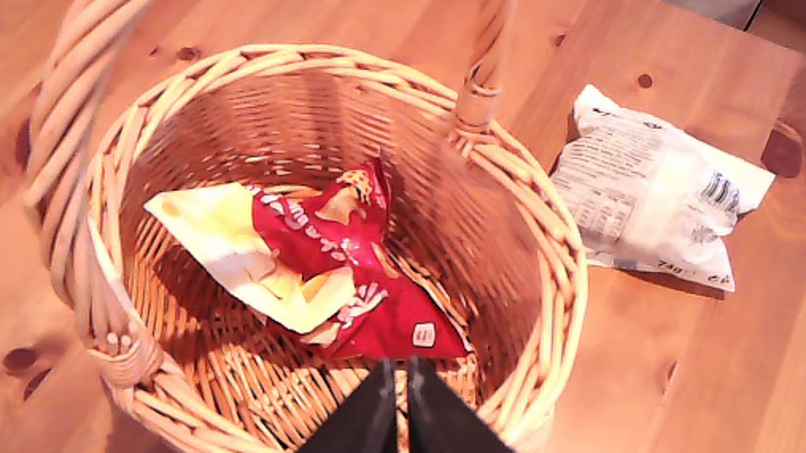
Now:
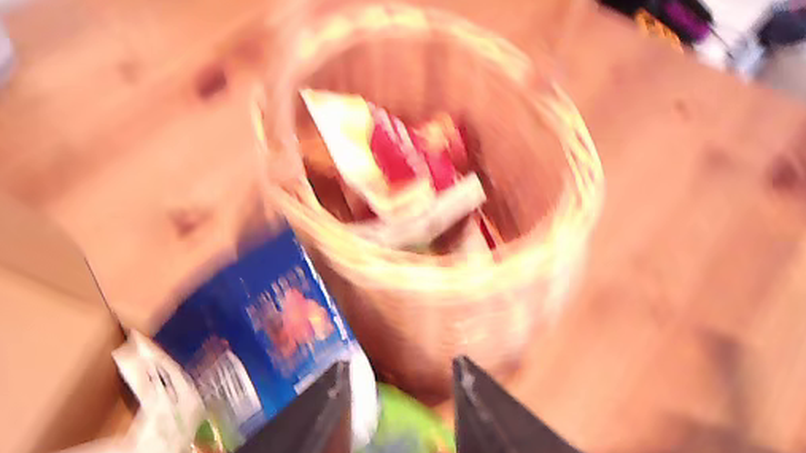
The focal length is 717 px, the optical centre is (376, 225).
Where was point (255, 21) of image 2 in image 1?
hidden
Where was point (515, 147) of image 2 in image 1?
[454, 206]
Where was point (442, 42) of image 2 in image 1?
[329, 79]
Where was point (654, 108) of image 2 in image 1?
[612, 87]
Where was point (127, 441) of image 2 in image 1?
out of view
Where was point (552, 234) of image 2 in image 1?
[534, 405]
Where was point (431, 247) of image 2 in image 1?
hidden
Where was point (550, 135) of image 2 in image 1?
[502, 209]
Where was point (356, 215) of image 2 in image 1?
[258, 327]
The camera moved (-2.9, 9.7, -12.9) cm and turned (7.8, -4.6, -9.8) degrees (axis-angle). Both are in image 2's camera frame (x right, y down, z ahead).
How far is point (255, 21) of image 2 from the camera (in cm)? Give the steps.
Same point in image 1: hidden, so can't triangulate
Depth ≈ 64.5 cm
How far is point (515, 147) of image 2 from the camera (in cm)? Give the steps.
Same point in image 1: (454, 206)
Lens distortion: small
With the camera's turn undone = (454, 206) rotated by (-7.8, 4.6, 9.8) degrees = (507, 323)
Shift in y = 323 − 147 = 176 px
Pixels from centre = 323 − 225 = 98 px
Depth = (focal length × move down − pixels from centre × move ahead) ÷ shift = (717 × 9.7 − 98 × (-12.9)) ÷ 176 = (6954.9 − (-1264.2)) ÷ 176 = 8219.1 ÷ 176 = 46.7 cm
